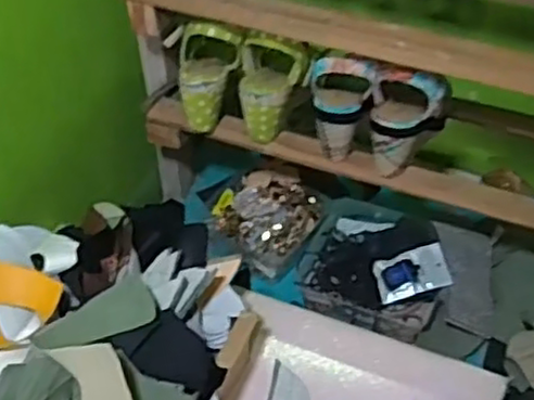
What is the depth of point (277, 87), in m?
0.939
